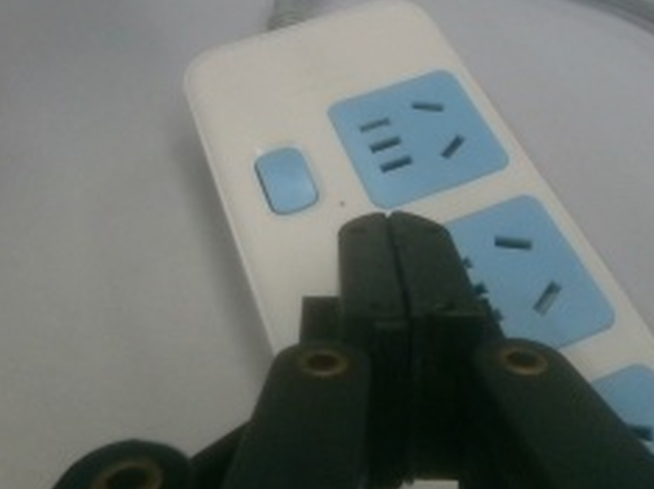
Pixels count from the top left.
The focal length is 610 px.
Can you estimate how wide the blue switch button at (x=283, y=171) actually is? Tell me briefly.
About 1.1 cm.
